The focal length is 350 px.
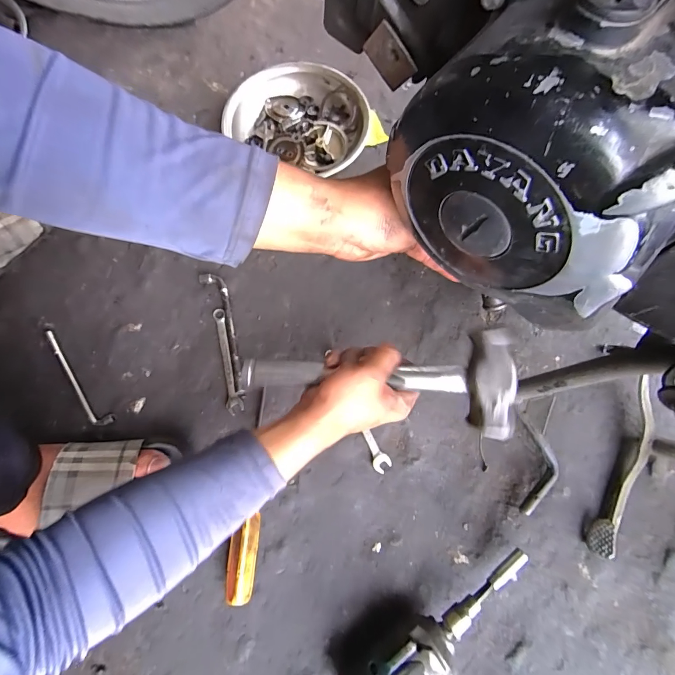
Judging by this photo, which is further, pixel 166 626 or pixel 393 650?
pixel 166 626

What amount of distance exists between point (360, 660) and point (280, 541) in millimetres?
132

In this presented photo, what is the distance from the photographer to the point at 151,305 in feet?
1.58

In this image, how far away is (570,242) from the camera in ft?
0.47

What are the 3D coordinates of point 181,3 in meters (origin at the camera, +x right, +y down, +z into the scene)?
(-0.245, -0.524, 0.554)

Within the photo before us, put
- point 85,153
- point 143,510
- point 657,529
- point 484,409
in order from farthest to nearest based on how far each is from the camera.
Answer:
point 657,529 → point 484,409 → point 143,510 → point 85,153

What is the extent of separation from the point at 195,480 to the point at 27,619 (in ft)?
0.38

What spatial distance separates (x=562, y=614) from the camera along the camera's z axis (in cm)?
38.4

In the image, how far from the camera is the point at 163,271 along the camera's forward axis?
486 mm

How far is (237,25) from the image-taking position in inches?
24.88

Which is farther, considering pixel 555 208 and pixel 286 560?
pixel 286 560

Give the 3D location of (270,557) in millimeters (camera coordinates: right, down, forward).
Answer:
(-75, 247, 396)

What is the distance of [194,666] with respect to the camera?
14.22 inches

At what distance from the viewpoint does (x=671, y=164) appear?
109 millimetres

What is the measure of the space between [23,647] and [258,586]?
0.748ft

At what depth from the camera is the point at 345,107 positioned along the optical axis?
551mm

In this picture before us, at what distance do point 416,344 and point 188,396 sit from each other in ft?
0.98

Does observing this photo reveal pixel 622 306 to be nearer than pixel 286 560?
Yes

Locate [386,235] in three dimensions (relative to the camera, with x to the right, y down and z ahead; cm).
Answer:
(3.4, -7.1, 24.3)

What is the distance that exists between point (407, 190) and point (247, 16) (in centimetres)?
69.5

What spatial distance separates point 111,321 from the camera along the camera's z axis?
0.48 m

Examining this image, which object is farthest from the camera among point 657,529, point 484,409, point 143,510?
point 657,529

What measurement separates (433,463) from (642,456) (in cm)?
23.9
